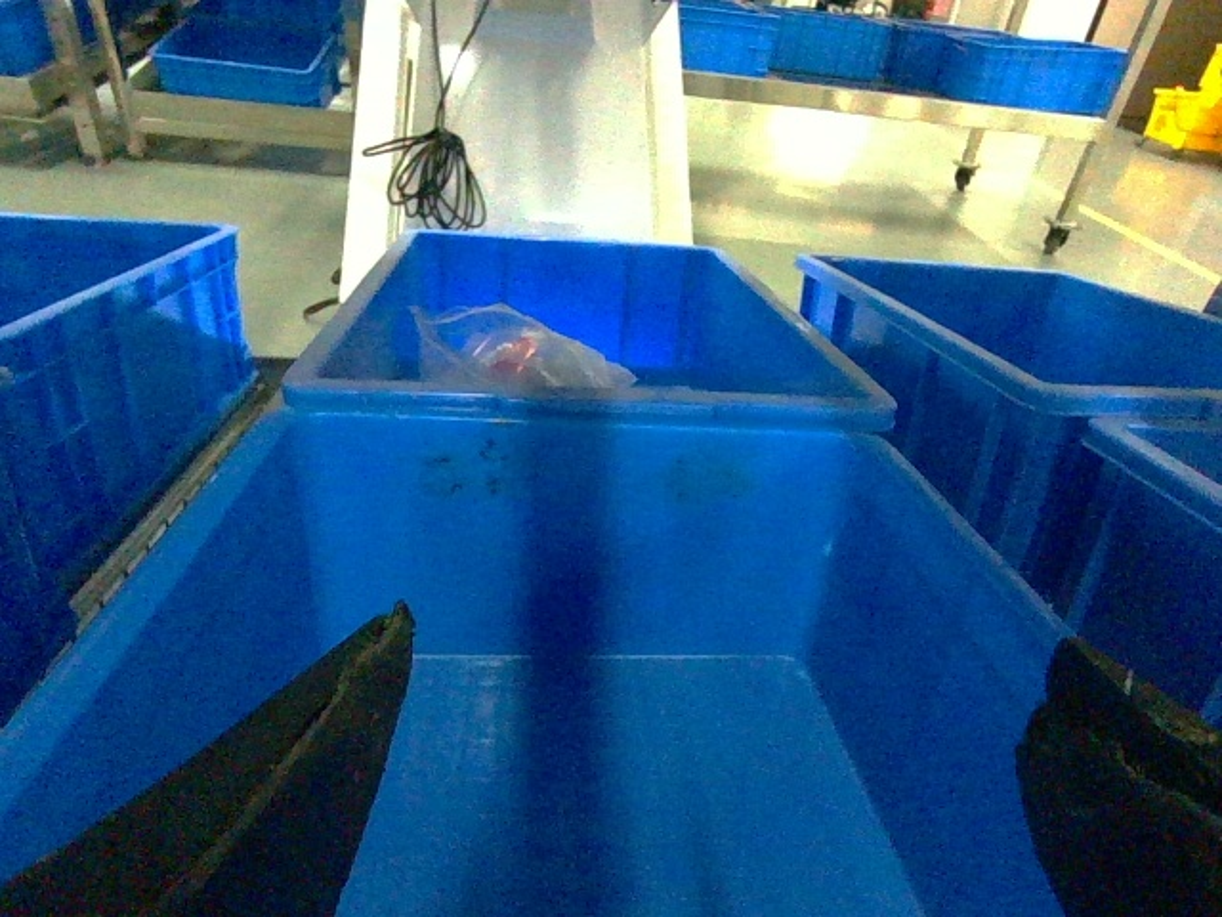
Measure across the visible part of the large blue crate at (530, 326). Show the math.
Actual span ≈ 34.8 cm
Edge pixels: (333, 319), (823, 338)
Span in the image = √((823 − 333)² + (338 − 319)²) = 490 px
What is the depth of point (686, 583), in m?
0.45
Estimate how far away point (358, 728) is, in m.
0.08
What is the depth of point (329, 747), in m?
0.08
